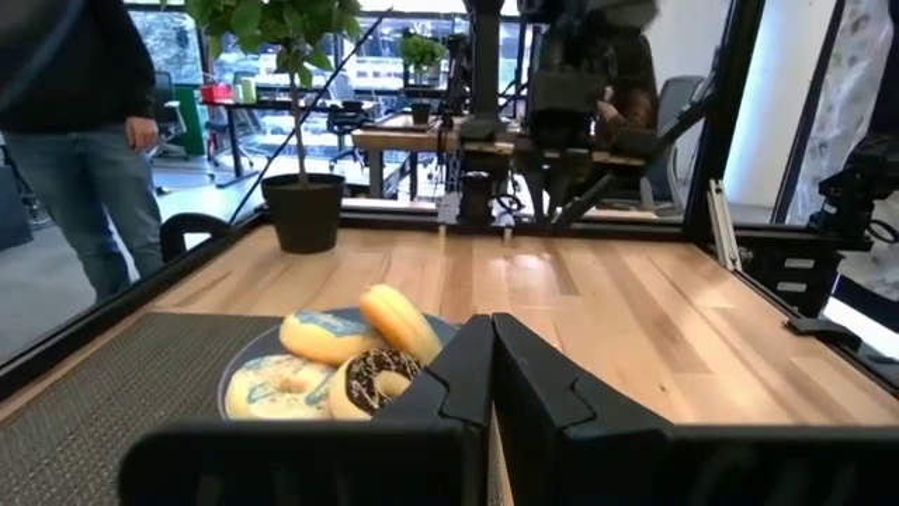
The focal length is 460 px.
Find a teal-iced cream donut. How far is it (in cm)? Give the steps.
Location: (323, 338)
Edge pixels: (324, 362), (337, 317)
Size in pixels = √((337 − 324)² + (362 − 317)²) = 47 px
Real size ≈ 3.7 cm
Distance from the camera = focal length × real size / size in pixels = 460 × 3.7 / 47 = 36.2 cm
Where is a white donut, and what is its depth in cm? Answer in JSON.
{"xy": [278, 385], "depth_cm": 31.3}
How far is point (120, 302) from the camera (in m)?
0.47
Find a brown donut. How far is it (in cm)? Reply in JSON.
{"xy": [375, 374], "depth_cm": 30.5}
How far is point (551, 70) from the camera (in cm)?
38.9
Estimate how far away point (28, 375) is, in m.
0.36
